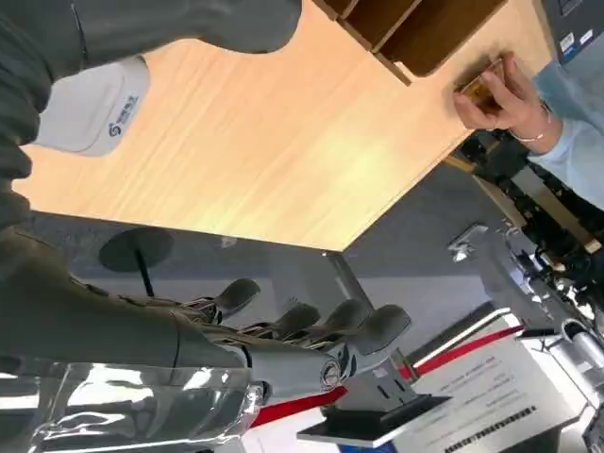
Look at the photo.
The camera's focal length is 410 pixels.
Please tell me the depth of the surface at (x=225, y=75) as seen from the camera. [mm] 342 mm.
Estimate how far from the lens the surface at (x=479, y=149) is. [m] 2.267 m.
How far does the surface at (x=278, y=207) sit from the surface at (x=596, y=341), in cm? 193.4 cm.
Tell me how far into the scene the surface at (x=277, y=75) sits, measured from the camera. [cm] 36.6 cm.
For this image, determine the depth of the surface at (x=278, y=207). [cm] 52.9 cm.
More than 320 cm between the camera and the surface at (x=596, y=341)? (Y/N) N.
